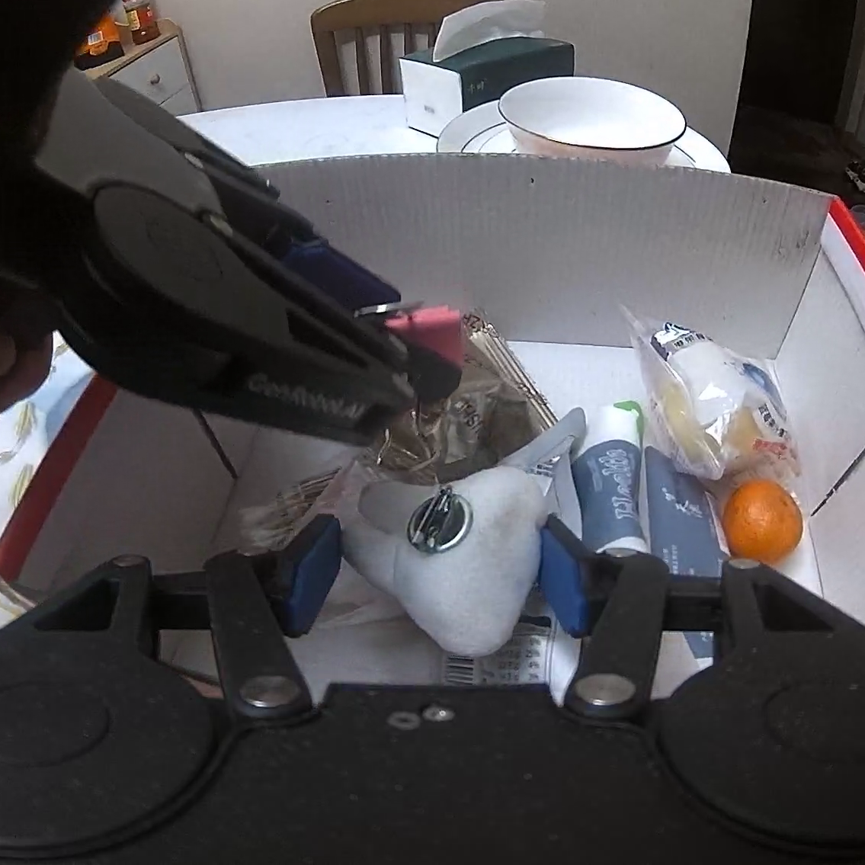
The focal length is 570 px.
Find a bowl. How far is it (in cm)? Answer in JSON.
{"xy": [555, 116], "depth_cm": 33.9}
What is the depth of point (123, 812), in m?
0.034
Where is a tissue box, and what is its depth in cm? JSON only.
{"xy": [475, 75], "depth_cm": 41.6}
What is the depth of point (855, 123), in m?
2.019
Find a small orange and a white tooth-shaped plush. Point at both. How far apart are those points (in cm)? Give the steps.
Small orange: pixel (763, 522), depth ~ 18.9 cm
White tooth-shaped plush: pixel (466, 594), depth ~ 12.3 cm
Gap across the image ~ 11.8 cm
Depth gap = 18.9 - 12.3 = 6.6 cm
Straight-line distance = sqrt(gap across the image**2 + depth gap**2) = sqrt(11.8**2 + 6.6**2) = 13.5 cm
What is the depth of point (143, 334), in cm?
8.8
